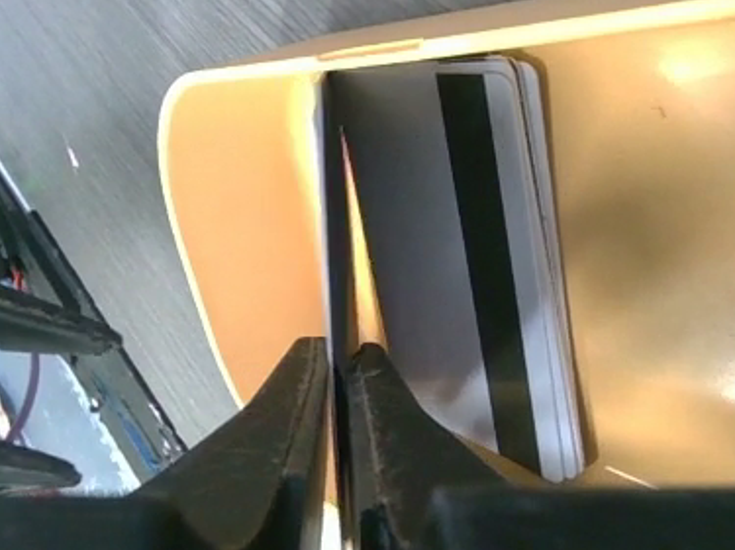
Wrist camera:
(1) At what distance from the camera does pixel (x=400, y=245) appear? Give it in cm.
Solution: Maybe 17.7 centimeters.
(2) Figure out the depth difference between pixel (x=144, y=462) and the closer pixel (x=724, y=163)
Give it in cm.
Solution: I'd say 39.4 centimeters.
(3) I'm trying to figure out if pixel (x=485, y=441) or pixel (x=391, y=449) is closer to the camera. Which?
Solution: I'd say pixel (x=391, y=449).
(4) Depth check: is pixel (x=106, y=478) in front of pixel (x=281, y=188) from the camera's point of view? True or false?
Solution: False.
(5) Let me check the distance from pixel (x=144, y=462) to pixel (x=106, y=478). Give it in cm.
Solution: About 12.5 centimeters apart.
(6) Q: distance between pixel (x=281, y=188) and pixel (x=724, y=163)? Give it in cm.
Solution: Close to 11.4 centimeters.
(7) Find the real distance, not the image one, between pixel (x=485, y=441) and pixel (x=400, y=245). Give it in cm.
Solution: That's roughly 4.7 centimeters.
